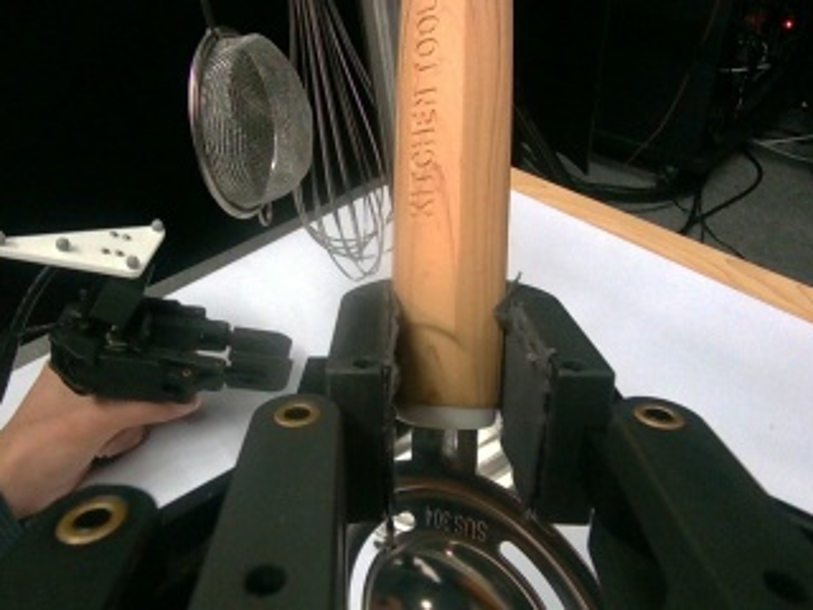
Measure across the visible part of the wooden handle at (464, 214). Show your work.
Physical span ≈ 2.1 cm
Opposite edges: (395, 214), (506, 214)
Span in pixels = 506 - 395 = 111 px
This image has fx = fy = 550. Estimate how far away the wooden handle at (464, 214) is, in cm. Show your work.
Depth = focal length · physical span / span in pixels = 550 · 2.1 / 111 = 10.4 cm
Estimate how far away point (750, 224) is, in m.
1.46
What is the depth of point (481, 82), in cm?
9.7
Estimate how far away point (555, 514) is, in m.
0.08
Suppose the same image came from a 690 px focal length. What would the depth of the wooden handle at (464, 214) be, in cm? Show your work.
Depth = focal length · physical span / span in pixels = 690 · 2.1 / 111 = 13.1 cm
